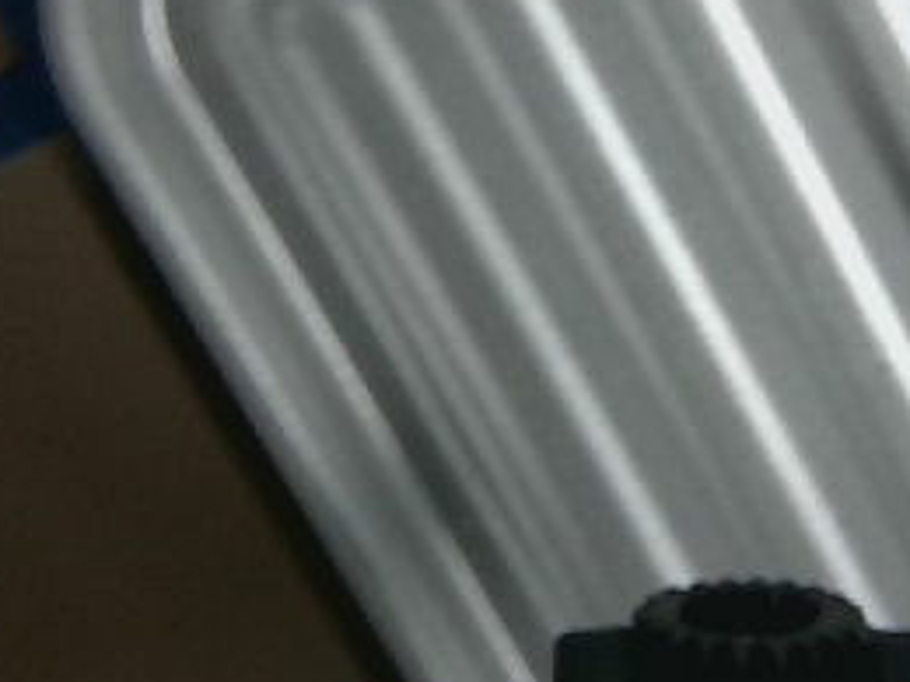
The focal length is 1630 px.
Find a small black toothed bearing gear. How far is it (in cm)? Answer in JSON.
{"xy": [747, 662], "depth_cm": 14.5}
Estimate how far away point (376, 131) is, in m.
0.21
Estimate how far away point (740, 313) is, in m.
0.21
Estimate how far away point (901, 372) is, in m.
0.21
